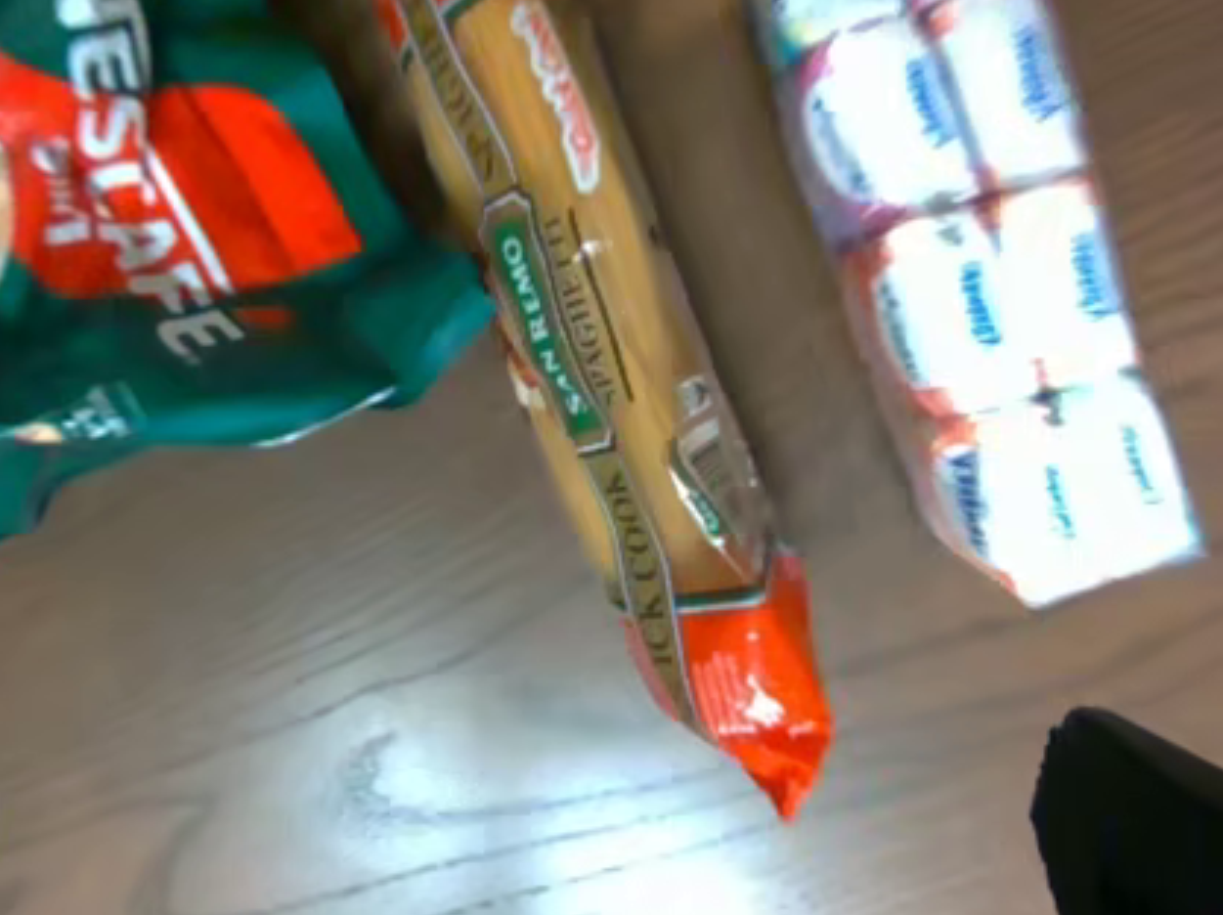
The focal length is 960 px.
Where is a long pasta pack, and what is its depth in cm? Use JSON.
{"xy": [526, 148], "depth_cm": 25.9}
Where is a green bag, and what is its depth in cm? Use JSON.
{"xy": [124, 265], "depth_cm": 26.1}
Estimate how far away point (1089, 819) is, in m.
0.086
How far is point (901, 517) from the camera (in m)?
0.329
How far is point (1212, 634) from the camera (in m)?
0.327
